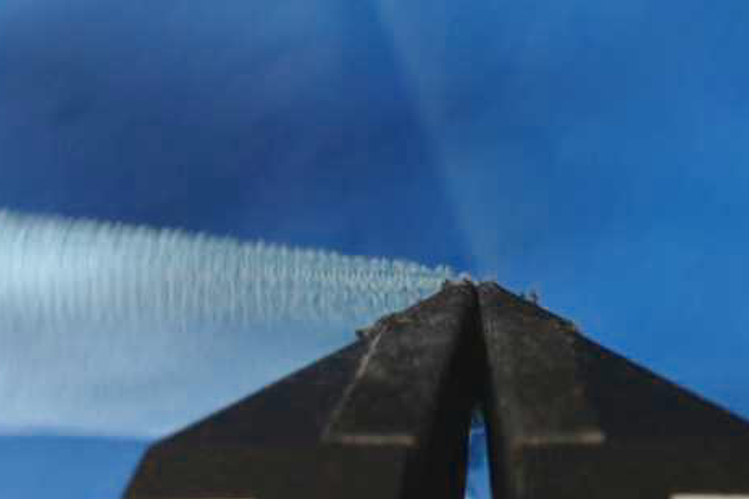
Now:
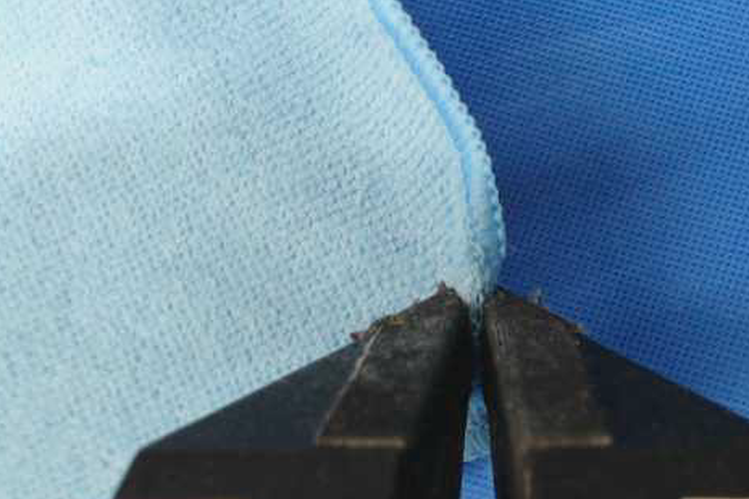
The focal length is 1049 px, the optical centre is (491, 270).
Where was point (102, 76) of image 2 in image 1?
hidden
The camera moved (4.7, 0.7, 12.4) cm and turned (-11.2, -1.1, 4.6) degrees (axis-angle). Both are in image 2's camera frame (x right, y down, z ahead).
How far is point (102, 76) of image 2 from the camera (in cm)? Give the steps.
Same point in image 1: hidden, so can't triangulate
Depth by eye ≈ 17.9 cm
